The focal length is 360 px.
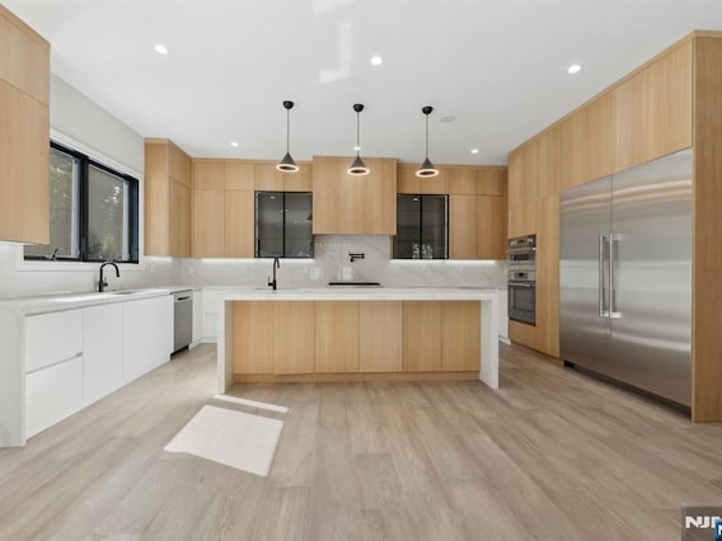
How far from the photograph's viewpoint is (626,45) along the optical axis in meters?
2.95

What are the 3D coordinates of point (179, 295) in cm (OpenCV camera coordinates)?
(-250, 34, 486)

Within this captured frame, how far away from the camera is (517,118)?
4.40 metres

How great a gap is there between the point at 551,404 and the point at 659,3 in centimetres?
312

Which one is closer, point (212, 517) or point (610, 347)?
point (212, 517)

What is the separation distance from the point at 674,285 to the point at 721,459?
1.27 m

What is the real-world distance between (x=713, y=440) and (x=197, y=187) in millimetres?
6777

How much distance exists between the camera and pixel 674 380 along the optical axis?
9.54ft

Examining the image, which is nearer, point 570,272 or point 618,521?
point 618,521

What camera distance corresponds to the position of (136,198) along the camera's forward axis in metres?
4.96

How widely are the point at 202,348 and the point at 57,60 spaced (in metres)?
3.78

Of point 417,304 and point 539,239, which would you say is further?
point 539,239

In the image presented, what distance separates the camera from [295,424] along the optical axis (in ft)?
8.78

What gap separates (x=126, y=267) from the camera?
4532mm

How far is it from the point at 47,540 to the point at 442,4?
368 cm

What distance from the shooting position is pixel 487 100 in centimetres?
392

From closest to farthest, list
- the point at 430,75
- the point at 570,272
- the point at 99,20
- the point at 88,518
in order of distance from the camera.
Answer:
1. the point at 88,518
2. the point at 99,20
3. the point at 430,75
4. the point at 570,272

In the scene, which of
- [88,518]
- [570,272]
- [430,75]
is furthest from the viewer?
[570,272]

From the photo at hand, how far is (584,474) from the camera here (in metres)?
2.06

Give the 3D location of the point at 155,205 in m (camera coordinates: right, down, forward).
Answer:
(-2.95, -0.94, 5.06)

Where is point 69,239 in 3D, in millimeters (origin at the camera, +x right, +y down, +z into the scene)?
(-3093, -330, 3719)

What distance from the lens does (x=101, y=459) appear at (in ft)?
7.12

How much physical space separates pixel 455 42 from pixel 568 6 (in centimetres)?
78
